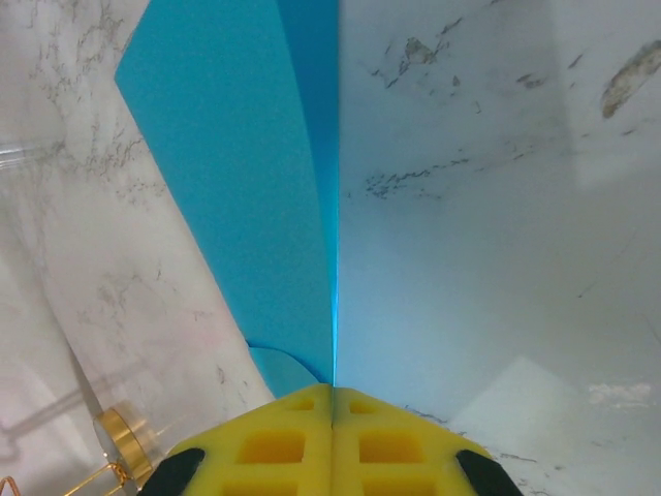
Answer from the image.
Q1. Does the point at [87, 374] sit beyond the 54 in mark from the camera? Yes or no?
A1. No

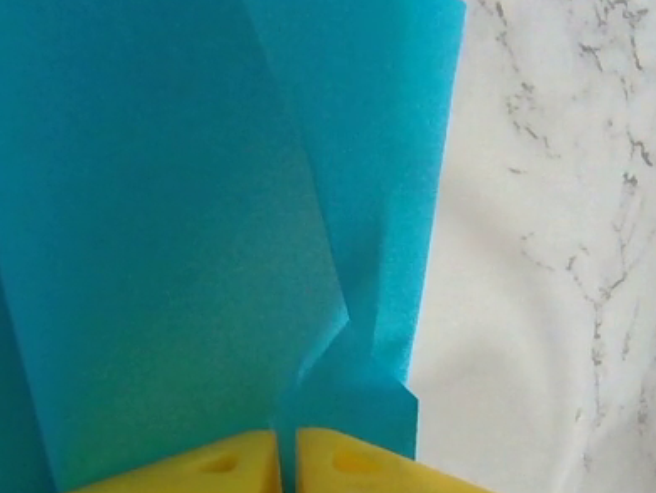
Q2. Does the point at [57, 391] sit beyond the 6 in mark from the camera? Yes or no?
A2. No

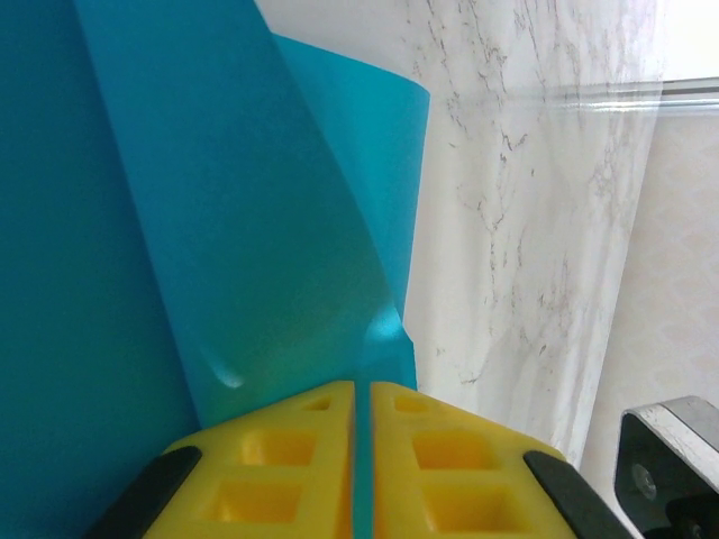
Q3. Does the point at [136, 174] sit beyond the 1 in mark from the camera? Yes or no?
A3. Yes

